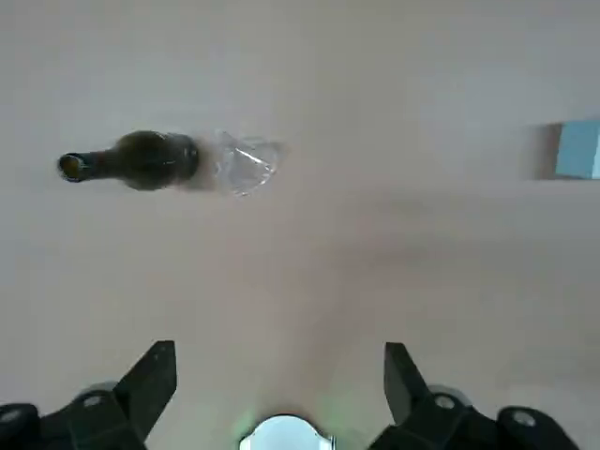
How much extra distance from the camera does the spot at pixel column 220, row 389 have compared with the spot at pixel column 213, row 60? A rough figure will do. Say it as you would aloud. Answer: Fourteen centimetres
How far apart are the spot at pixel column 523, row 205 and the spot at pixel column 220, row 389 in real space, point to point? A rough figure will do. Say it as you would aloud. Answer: Sixty-seven centimetres
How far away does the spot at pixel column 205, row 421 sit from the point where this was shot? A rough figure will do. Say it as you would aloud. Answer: Seventy-five centimetres
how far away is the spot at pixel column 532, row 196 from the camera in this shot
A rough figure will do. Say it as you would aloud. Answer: Sixty-four centimetres
